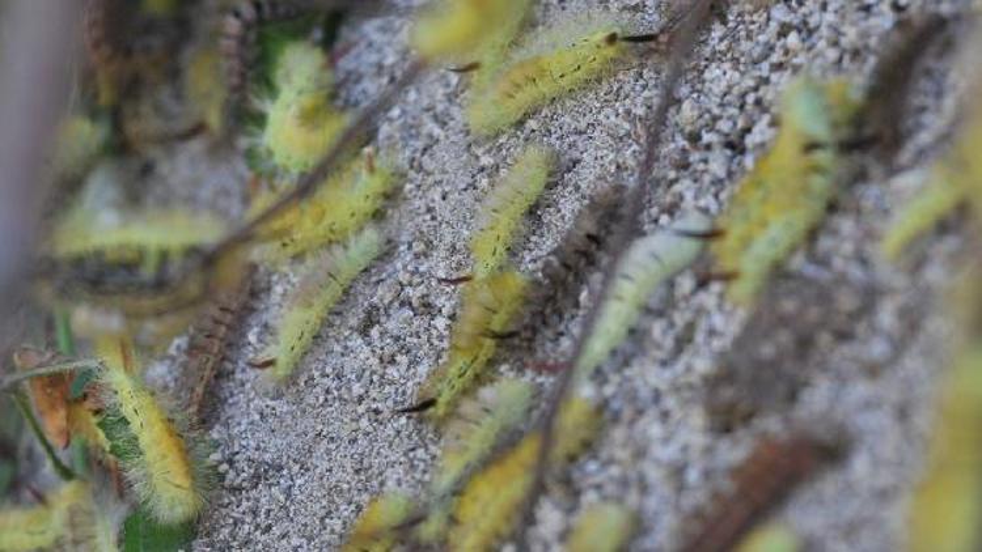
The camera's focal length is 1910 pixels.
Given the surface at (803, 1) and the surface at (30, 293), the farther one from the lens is the surface at (30, 293).
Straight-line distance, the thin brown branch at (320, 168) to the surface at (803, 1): 8.9 cm.
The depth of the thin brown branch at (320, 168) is 32.5 cm.
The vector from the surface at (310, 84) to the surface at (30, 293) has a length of 6.4 cm.
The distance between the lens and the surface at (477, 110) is 31.4 cm.
